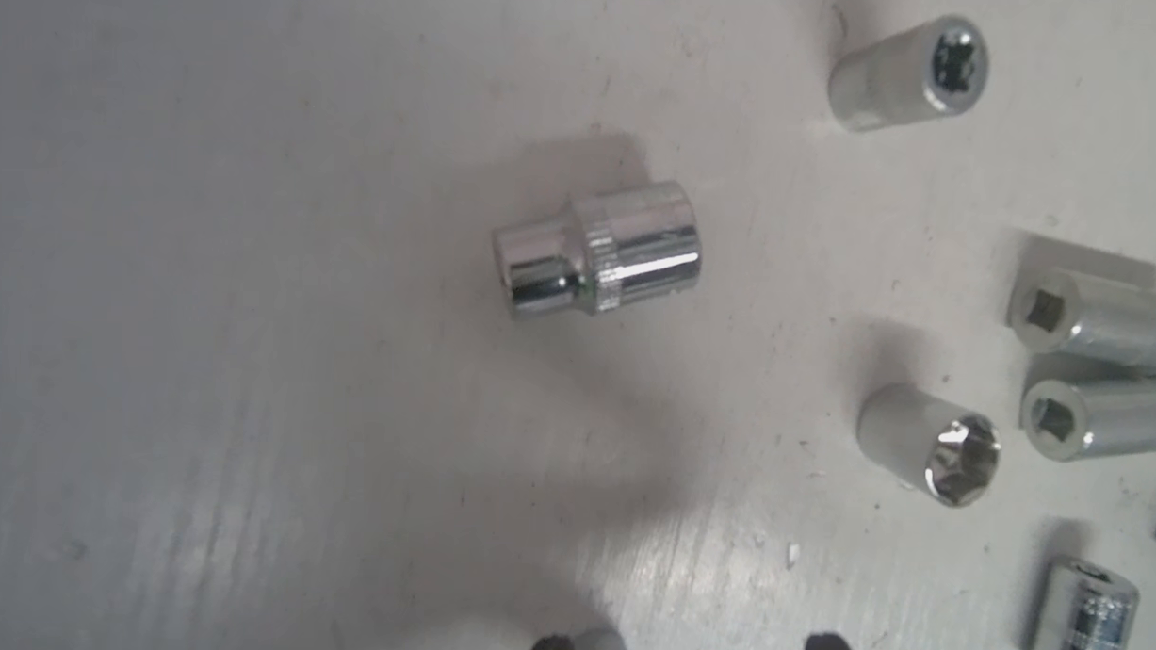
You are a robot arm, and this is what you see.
[request] Work out how far the short socket at (935,444) is from the camera's viewpoint. In inches, please.
[reply] 4.5 in
[request] How much jaw opening does the short socket at (935,444) require in inches?
[reply] 0.6 in
